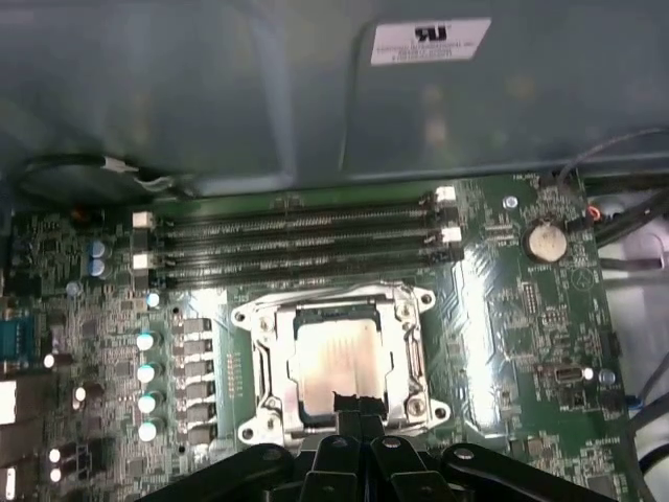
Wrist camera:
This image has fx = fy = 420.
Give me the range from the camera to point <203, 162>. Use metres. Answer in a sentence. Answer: Point <203, 162> has a depth from the camera of 0.183 m.
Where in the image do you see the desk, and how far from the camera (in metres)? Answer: I don't see any desk in this image.
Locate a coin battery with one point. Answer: <544, 242>
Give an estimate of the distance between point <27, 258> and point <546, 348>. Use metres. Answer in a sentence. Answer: Taking depth into account, point <27, 258> and point <546, 348> are 0.271 m apart.
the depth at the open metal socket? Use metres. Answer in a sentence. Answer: The image puts the open metal socket at a depth of 0.204 m.
